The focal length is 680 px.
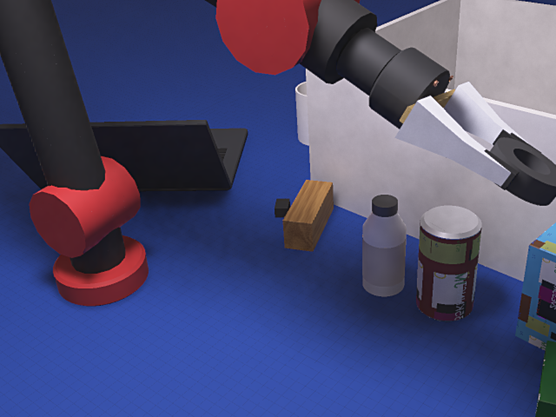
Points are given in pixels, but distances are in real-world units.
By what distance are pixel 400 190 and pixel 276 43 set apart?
41.0 centimetres

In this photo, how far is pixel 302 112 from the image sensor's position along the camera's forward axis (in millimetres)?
1181

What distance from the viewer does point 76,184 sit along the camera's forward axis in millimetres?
796

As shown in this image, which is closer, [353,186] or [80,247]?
[80,247]

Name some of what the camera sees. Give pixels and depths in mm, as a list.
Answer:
- bottle [384,248]: 800 mm
- block [308,215]: 921 mm

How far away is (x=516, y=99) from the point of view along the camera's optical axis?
1181mm

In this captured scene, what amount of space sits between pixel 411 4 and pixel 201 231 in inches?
48.14

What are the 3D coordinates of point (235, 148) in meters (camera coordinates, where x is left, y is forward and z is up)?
(0.073, 1.187, 0.103)

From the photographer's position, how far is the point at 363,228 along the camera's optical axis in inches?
32.06

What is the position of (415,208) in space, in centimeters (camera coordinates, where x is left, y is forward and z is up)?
(-18.5, 91.9, -0.1)

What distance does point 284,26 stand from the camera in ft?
1.82

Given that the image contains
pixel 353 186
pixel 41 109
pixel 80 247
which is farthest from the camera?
pixel 353 186

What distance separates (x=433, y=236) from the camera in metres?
0.74

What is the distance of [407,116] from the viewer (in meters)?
0.51

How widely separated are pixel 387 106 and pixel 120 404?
417 millimetres

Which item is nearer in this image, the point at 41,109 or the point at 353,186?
the point at 41,109

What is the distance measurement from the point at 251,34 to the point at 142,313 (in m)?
0.41

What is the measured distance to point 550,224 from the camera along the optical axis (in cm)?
78.4
